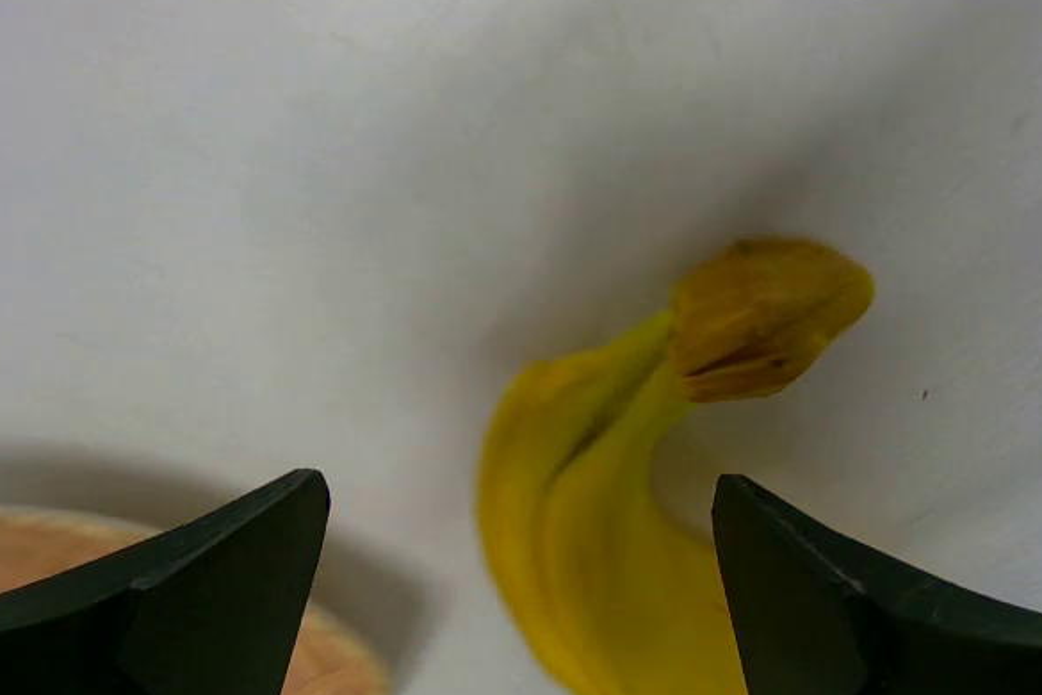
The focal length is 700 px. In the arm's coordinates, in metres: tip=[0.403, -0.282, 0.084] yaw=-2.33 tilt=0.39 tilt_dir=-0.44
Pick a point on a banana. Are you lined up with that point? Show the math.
Banana: pixel (611, 590)
Where the gripper would land: (540, 403)
Error right in the image ≈ 0.022 m
Error up in the image ≈ -0.056 m
Image right, in the arm's axes = (cos(yaw), sin(yaw)) = (cos(-2.33), sin(-2.33)) = (-0.688, -0.725)
Image up, in the arm's axes = (-sin(yaw), cos(yaw)) = (0.725, -0.688)
Move = error right × image right + error up × image up = 0.022 × (-0.688, -0.725) + (-0.056) × (0.725, -0.688) = (-0.056, 0.023) m
Target = tip + move = (0.403, -0.282) + (-0.056, 0.023) = (0.347, -0.259) m
Distance to move = √((-0.056)² + 0.023²) = 0.061 m
Lined up (within 0.02 m)? 0.061 ≥ 0.02, so no
